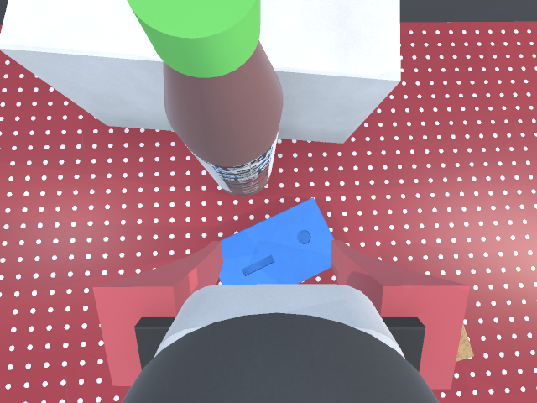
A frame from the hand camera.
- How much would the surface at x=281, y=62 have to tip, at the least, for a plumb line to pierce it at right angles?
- About 0°
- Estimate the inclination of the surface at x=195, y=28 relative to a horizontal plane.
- About 0°
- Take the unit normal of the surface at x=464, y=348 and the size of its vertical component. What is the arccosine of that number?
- About 0°
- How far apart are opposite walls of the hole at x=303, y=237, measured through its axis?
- About 0.4 inches
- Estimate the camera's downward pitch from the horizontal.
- About 82°
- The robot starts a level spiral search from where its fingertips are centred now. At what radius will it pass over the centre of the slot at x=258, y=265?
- About 0.7 inches
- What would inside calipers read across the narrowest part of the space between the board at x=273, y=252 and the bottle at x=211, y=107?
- About 0.9 inches
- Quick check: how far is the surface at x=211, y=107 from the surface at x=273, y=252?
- About 5.2 inches
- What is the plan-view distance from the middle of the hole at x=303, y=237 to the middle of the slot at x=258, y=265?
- About 1.7 inches
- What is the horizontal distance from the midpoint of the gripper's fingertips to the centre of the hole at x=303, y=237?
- About 1.0 inches
